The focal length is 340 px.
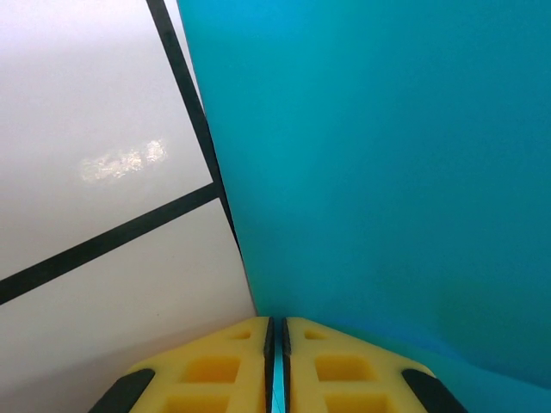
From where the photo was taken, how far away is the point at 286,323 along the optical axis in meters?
0.084

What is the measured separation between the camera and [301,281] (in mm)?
91

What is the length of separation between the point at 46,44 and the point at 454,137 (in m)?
0.080

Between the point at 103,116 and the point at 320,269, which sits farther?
the point at 320,269

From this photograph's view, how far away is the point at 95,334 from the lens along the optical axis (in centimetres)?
6.9

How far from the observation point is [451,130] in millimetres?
69

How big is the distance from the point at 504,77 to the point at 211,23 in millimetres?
61

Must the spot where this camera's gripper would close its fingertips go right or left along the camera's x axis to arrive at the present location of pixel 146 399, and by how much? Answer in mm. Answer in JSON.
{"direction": "left", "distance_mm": 22}

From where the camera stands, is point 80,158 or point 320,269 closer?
point 80,158

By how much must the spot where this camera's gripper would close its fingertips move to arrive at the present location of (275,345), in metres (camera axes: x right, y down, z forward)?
(-0.001, 0.004, 0.001)

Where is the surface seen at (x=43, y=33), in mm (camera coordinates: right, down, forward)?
(-41, -31, 60)

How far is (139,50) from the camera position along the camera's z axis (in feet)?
0.231

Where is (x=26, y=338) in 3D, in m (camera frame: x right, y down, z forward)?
(-0.045, 0.024, 0.062)

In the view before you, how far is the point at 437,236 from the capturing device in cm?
7.6

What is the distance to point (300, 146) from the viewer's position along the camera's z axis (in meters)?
0.080

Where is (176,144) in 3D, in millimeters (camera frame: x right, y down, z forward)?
(-22, -15, 77)

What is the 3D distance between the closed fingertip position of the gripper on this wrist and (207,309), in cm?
2.2

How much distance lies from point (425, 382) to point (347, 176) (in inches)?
1.73

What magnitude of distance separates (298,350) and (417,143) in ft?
0.165

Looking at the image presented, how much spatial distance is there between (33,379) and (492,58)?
104 mm

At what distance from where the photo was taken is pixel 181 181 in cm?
7.8

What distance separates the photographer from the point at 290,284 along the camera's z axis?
9.1 cm

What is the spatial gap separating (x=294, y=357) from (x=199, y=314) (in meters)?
0.028
